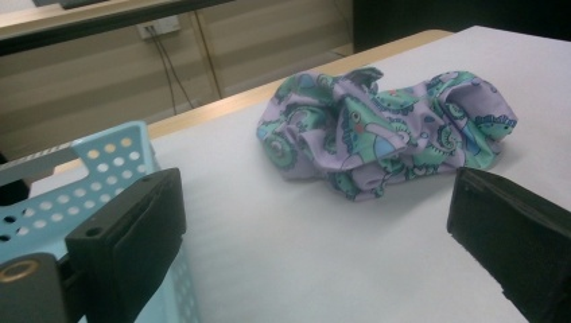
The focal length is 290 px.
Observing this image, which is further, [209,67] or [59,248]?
[209,67]

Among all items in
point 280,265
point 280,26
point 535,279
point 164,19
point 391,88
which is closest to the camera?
point 535,279

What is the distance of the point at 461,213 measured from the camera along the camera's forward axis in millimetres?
85

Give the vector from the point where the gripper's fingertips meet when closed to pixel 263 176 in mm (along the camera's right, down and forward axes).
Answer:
(-34, 9, 203)

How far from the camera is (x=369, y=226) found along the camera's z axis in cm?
25.0

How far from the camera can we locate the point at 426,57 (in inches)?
19.54

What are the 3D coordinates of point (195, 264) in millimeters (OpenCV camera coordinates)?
(-75, 86, 243)

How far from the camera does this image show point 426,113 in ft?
0.78

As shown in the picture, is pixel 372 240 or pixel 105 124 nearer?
pixel 372 240

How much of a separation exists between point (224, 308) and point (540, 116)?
1.292 feet

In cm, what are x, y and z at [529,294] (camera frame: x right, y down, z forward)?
(5.5, 3.0, 6.5)

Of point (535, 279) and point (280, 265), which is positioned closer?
point (535, 279)

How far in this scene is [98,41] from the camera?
3.891 ft

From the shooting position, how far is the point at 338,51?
1.76m

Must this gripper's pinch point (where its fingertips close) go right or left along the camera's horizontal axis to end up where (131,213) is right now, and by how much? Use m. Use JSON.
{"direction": "left", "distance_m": 0.046}

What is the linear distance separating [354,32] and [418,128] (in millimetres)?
1489

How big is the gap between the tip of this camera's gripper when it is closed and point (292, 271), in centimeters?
13.8

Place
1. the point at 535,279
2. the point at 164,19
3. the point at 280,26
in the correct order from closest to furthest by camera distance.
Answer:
1. the point at 535,279
2. the point at 164,19
3. the point at 280,26

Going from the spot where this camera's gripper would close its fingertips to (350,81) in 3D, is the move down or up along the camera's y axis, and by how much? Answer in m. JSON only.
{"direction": "up", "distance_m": 0.080}

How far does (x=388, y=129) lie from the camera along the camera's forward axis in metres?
0.22

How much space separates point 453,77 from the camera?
0.987ft

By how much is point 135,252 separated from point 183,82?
147.8 cm

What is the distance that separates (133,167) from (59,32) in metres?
0.89

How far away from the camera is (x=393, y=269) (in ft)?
0.71

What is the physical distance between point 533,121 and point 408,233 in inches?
8.93

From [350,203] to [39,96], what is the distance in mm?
1430

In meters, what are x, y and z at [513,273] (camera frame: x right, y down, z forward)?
(0.054, 0.027, 0.069)
